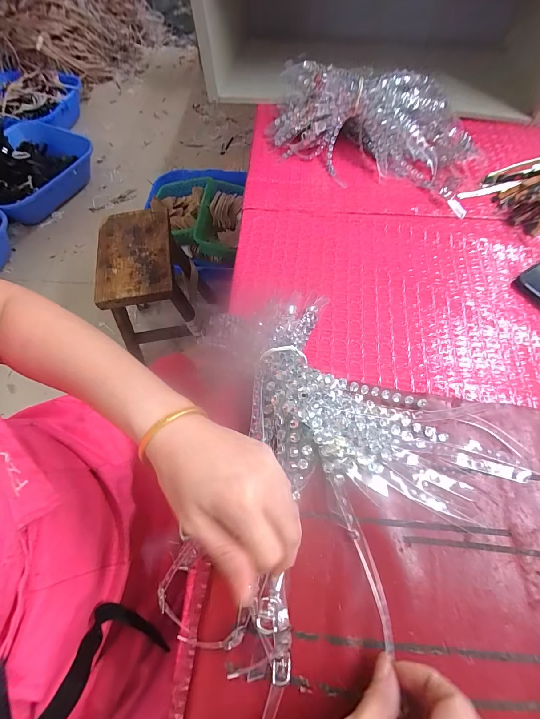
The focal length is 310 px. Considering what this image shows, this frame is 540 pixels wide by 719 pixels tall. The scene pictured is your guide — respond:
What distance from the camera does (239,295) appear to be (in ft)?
1.228

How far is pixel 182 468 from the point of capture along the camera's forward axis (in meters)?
0.185

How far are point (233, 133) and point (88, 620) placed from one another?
2447 millimetres

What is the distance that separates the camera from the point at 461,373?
32.1 centimetres

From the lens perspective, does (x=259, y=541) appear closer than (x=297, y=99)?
Yes

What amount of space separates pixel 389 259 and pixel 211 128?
223.9 centimetres

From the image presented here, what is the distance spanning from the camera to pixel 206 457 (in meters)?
0.187

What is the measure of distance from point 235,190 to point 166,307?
60.6cm

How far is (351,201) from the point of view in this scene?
44.2cm

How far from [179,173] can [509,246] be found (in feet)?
4.937

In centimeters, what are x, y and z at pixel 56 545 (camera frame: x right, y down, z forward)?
(-19.6, 17.1, 28.4)

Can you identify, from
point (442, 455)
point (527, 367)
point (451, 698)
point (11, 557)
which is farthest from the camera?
point (527, 367)

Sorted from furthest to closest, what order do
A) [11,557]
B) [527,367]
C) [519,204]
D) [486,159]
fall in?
[486,159] > [519,204] > [527,367] > [11,557]

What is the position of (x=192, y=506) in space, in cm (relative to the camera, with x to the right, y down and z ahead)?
(-4.4, 8.5, 17.7)

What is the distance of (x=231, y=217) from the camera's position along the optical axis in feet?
4.345

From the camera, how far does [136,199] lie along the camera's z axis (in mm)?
1762

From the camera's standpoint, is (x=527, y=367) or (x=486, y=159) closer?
(x=527, y=367)

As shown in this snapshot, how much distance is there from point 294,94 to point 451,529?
2.077 ft

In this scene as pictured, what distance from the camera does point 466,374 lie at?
32.1cm

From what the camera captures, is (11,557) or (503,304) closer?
(11,557)

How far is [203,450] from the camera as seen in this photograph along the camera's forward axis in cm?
19.1

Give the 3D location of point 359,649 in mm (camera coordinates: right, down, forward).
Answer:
(61, 197, 209)

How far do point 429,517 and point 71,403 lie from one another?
0.464 m
